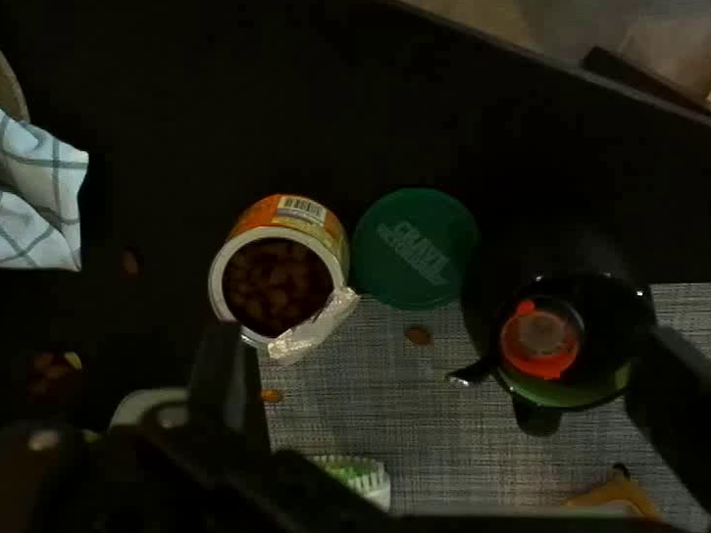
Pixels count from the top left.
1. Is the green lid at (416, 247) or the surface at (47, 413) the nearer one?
That would be the green lid at (416, 247).
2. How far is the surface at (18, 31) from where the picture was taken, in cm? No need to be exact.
It's roughly 45 cm from the lens.
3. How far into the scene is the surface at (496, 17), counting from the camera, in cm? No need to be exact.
The surface at (496, 17) sits about 117 cm away.
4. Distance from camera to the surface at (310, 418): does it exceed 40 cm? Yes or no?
Yes.
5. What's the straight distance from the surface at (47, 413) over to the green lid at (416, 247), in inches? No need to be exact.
My estimate is 13 in.
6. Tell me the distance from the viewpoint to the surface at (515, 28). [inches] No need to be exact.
It's 46 in away.
